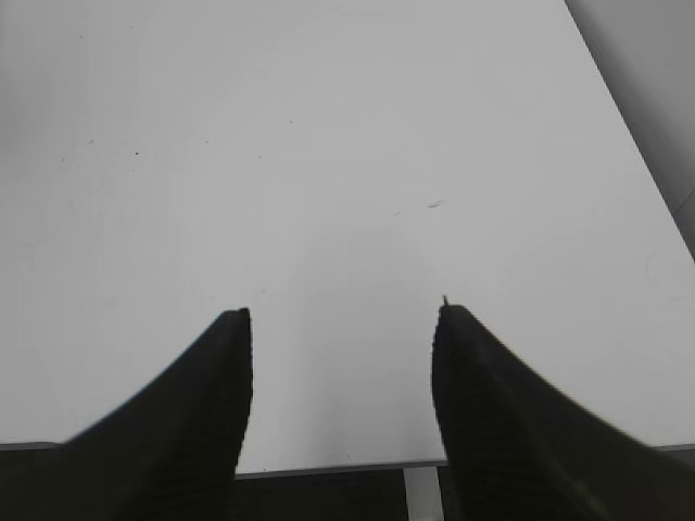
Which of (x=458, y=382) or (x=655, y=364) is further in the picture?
(x=655, y=364)

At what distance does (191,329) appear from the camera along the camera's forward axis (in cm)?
30.6

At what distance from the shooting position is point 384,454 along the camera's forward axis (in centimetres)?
27.1

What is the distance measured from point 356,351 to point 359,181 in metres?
0.11

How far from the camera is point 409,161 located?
14.10 inches

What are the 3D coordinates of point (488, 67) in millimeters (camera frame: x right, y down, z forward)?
(103, -129, 398)

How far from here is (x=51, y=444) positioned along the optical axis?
0.28 metres

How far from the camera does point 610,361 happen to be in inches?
11.30

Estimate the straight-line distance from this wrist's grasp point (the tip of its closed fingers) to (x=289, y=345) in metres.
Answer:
0.18

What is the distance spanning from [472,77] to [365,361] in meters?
0.23

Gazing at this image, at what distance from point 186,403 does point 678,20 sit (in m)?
0.40

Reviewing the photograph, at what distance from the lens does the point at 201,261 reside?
1.072 feet

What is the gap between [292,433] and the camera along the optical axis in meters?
0.28

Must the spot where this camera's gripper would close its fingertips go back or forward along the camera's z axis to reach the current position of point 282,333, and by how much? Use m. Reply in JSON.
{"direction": "forward", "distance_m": 0.181}

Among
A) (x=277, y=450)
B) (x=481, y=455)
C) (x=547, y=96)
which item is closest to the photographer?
(x=481, y=455)

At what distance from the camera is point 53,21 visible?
446 mm

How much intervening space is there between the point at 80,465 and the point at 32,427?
0.27 meters

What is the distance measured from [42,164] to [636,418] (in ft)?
1.31

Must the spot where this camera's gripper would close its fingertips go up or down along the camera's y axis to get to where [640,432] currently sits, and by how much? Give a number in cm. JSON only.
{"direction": "down", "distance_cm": 7.1}

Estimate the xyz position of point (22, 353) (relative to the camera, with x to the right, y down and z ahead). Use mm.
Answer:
(-184, 63, 301)

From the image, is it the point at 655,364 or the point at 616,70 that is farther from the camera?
the point at 616,70

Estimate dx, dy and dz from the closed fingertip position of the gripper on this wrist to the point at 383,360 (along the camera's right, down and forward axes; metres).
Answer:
(0.020, 0.041, 0.172)

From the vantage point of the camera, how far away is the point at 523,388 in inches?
3.34

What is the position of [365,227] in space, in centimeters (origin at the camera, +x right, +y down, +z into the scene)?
(1.0, -0.8, 33.4)

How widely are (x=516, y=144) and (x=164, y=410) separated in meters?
0.33

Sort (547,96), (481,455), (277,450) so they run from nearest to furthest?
(481,455) → (277,450) → (547,96)

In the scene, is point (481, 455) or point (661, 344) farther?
point (661, 344)
